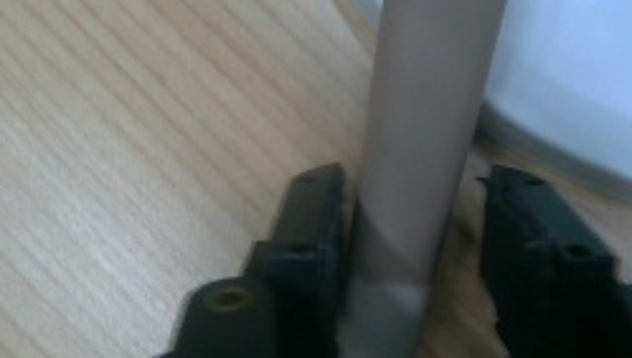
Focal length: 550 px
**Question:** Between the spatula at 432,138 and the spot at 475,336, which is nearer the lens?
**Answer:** The spatula at 432,138

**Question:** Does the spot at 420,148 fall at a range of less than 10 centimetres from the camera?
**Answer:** Yes

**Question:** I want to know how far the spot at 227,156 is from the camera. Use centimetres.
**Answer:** 11.8 centimetres

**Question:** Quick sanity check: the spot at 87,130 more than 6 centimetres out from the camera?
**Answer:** Yes

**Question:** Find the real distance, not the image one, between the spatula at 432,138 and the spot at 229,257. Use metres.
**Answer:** 0.056 metres

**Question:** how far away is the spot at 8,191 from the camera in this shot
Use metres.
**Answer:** 0.119 metres

